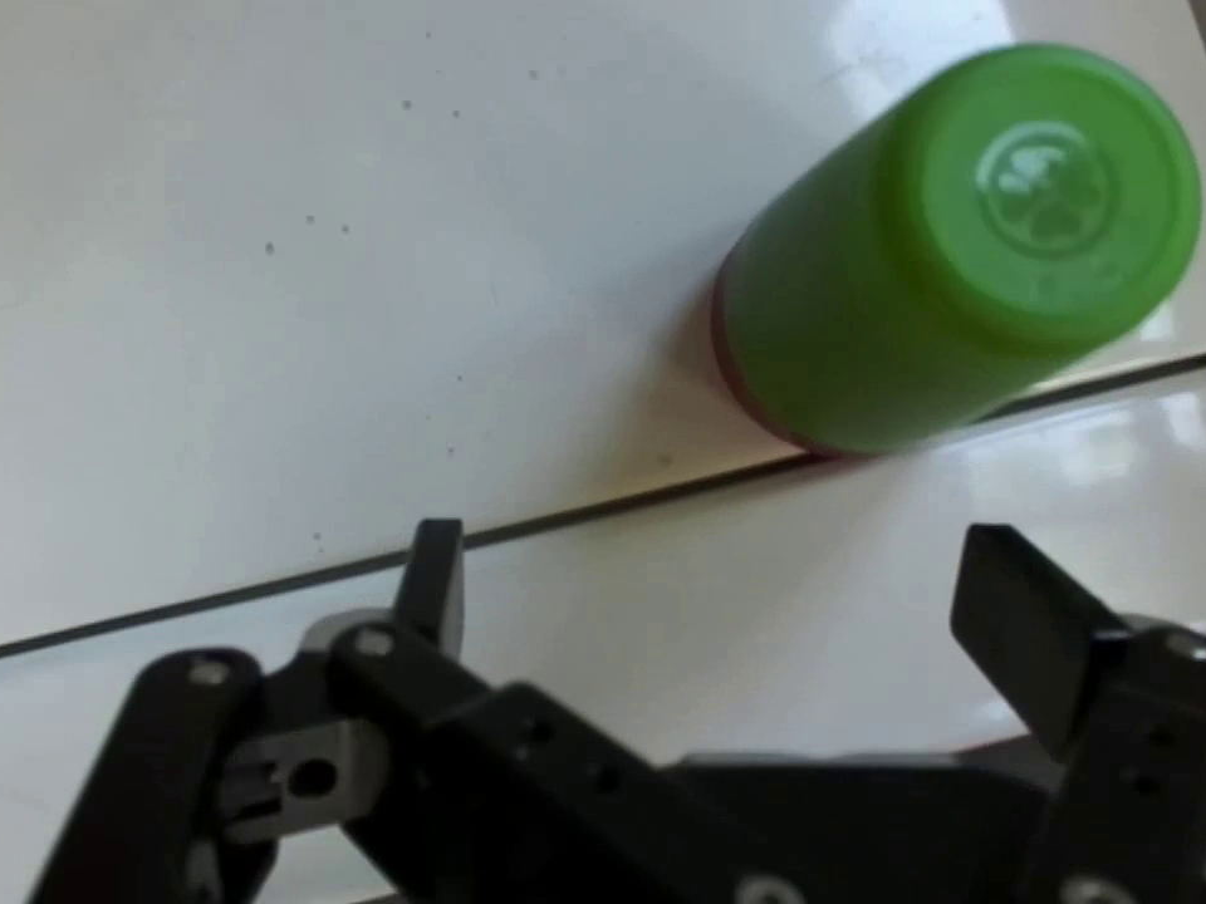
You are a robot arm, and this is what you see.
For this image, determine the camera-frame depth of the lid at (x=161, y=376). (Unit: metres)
0.256 m.
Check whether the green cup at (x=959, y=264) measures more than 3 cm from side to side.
Yes.
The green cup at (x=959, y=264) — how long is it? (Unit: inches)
4.4 in.
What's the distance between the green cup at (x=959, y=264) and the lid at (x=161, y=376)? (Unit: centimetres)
20.2 cm.
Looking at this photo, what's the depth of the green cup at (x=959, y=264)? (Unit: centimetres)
15.3 cm.
